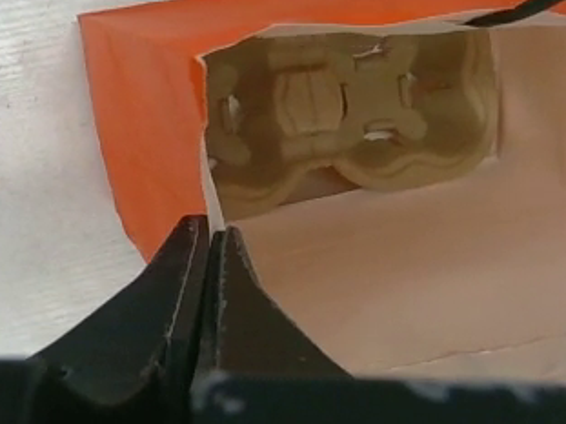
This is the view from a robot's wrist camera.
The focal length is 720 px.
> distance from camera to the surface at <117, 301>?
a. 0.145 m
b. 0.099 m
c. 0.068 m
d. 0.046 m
b
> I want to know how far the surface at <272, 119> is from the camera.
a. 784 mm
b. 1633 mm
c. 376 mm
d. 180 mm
c
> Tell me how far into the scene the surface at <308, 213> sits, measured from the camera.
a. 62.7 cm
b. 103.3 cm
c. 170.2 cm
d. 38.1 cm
d
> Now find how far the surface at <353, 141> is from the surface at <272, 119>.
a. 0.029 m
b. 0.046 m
b
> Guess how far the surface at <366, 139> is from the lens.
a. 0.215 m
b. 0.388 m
b
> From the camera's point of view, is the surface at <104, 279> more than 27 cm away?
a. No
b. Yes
b
